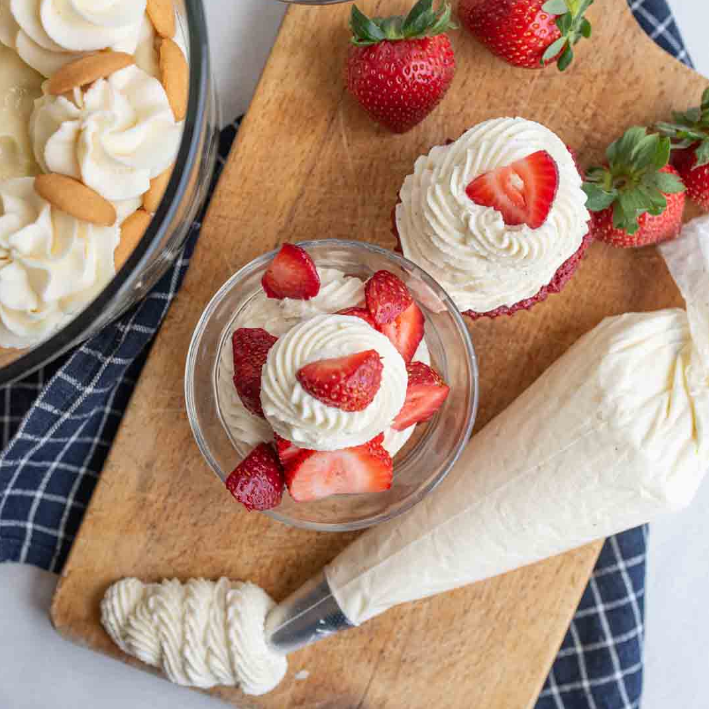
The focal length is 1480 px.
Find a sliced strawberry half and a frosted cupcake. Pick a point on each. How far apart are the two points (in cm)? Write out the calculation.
Sliced strawberry half: at (340, 472), depth ≈ 48.7 cm
Frosted cupcake: at (496, 215), depth ≈ 48.8 cm
Offset across the image ≈ 9.9 cm
Depth offset = 48.8 − 48.7 = 0.1 cm
Total distance = √(offset across the image² + depth offset²) = √(9.9² + 0.1²) = 9.9 cm
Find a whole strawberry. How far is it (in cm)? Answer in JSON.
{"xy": [532, 9], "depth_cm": 50.9}
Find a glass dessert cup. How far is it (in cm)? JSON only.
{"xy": [415, 452], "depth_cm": 51.9}
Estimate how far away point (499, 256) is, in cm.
49.0
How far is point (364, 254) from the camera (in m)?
0.509
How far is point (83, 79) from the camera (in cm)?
43.0
